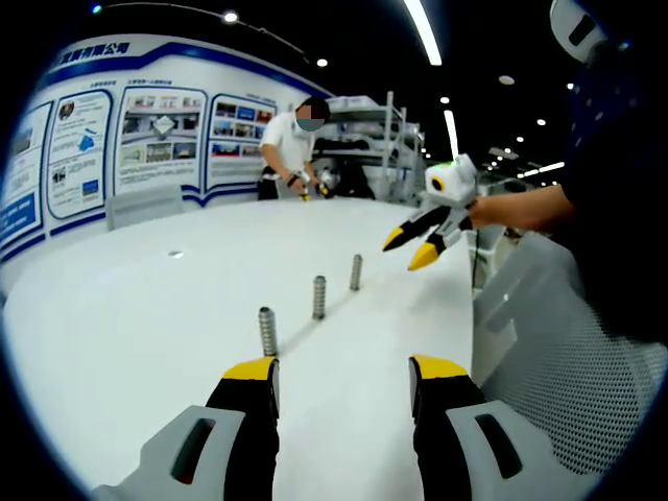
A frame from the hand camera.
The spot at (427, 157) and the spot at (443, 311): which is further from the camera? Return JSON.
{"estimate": "spot at (427, 157)"}
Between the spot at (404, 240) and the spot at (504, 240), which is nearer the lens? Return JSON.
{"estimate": "spot at (404, 240)"}
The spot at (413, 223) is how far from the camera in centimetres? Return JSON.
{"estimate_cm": 35.0}
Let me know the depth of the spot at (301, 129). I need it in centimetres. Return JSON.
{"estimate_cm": 139.6}
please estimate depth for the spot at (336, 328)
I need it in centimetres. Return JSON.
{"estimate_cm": 26.3}
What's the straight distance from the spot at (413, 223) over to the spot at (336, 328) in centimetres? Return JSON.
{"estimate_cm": 20.9}
